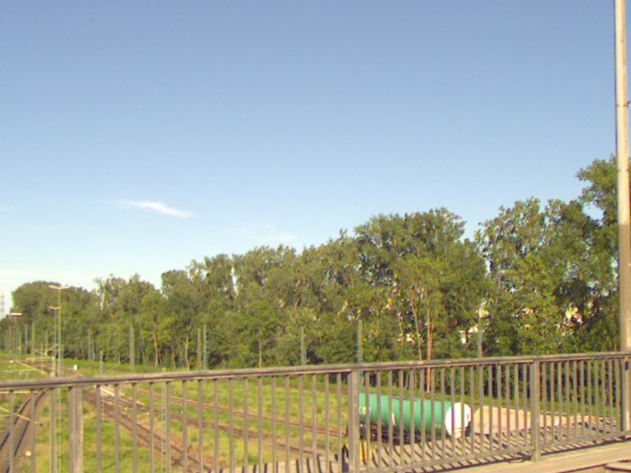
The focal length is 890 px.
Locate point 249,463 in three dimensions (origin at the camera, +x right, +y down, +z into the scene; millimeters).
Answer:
(-5073, 16619, 66659)

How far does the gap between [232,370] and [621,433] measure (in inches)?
235

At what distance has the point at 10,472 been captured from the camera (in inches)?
2458

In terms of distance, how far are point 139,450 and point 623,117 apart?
66.6 metres

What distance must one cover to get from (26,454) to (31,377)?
70132 millimetres

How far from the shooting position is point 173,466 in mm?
63873

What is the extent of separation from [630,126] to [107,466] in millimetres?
56662

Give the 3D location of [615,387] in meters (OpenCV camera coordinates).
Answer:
(3.15, 1.56, 9.68)

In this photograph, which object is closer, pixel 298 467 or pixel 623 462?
pixel 623 462

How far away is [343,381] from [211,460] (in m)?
64.6

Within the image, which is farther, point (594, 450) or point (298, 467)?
point (298, 467)

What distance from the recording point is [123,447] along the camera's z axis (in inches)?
2851

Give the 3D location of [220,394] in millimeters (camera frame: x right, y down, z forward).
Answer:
(-681, 1082, 6253)

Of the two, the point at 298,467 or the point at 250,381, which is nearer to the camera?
the point at 250,381

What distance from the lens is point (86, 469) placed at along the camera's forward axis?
194 ft

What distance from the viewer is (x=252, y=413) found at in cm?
642

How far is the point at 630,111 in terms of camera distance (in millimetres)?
10841

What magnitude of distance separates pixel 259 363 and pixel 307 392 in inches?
22.4

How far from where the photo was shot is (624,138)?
35.4ft

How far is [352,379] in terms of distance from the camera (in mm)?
7118

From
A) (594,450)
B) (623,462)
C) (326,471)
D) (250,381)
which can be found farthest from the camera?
(326,471)

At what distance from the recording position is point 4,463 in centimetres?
6664

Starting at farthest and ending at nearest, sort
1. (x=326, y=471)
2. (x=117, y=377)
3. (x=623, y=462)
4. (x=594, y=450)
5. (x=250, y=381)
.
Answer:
(x=326, y=471) > (x=594, y=450) > (x=623, y=462) > (x=250, y=381) > (x=117, y=377)
